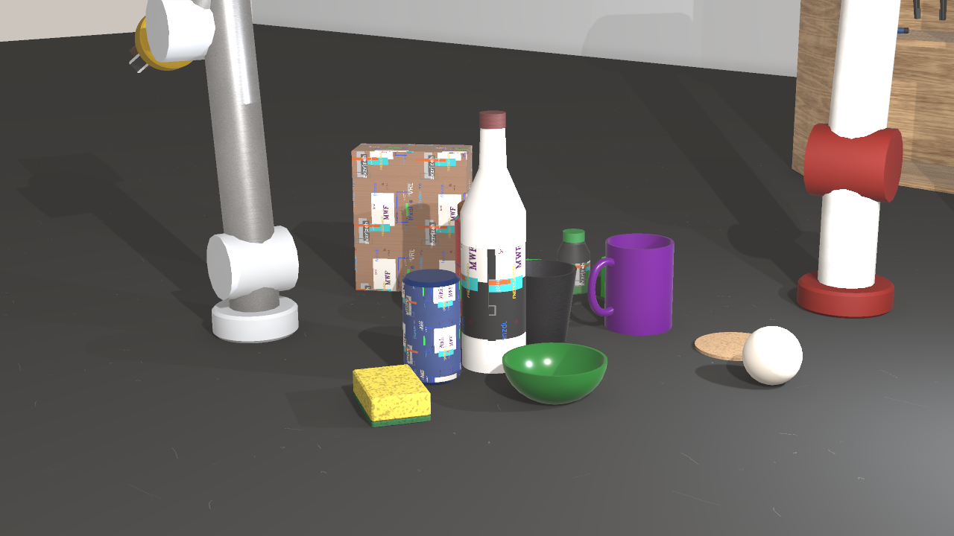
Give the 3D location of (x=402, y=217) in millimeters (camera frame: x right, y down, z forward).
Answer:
(-105, -71, 1887)

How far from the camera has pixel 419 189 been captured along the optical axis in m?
1.873

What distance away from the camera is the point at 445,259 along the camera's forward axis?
6.214ft

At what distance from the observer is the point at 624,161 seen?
2886mm

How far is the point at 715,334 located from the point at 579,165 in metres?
1.192

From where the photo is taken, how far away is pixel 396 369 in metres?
1.492

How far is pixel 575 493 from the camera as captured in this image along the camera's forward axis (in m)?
1.250

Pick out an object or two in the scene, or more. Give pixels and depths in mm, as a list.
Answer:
- sponge (391,395): 1412 mm
- ball (772,355): 1492 mm

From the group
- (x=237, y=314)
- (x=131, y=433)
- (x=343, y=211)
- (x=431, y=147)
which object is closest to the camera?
(x=131, y=433)

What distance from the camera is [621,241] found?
1.759 meters

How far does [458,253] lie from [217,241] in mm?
311

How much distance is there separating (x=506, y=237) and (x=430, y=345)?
0.150m

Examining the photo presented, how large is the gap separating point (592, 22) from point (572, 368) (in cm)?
354.3

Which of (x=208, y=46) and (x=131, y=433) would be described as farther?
(x=208, y=46)

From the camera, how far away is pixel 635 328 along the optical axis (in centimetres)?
170.8

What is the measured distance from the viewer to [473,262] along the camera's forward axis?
1.547m

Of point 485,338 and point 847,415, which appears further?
point 485,338

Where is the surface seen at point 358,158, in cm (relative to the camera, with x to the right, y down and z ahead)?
(-16.5, -15.2, 187.4)
